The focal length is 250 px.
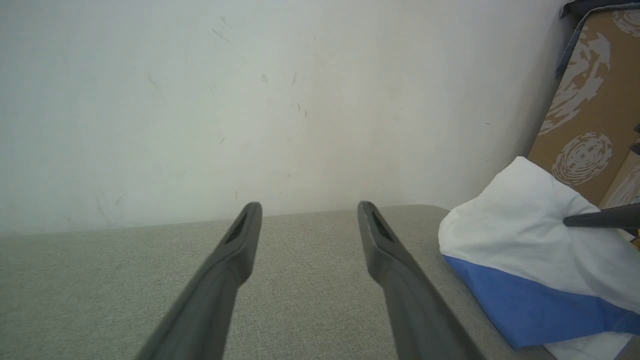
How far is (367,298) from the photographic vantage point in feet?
0.968

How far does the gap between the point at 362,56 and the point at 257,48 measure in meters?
0.235

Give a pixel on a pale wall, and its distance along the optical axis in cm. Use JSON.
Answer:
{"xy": [249, 100], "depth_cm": 50.2}

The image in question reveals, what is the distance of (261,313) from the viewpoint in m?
0.256

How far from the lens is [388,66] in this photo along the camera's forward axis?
0.587 m

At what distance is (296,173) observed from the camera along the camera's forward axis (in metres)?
0.604

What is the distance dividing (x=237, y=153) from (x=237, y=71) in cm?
16.8

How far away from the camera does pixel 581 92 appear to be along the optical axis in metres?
0.679

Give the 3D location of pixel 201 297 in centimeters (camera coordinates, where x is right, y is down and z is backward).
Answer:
(-3.0, 3.2, -6.3)

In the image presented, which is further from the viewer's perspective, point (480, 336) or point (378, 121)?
point (378, 121)

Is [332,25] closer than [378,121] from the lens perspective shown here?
Yes

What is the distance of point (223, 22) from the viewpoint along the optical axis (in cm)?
43.6

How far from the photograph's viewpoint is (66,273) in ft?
0.905

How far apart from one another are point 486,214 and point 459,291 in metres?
0.112

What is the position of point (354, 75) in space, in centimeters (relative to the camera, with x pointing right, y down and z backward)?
(8.7, -23.0, -56.4)

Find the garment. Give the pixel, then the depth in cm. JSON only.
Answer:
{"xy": [520, 225], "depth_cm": 29.3}

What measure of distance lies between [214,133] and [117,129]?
16.5 centimetres

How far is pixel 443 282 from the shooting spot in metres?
0.343

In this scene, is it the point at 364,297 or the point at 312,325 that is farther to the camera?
the point at 364,297
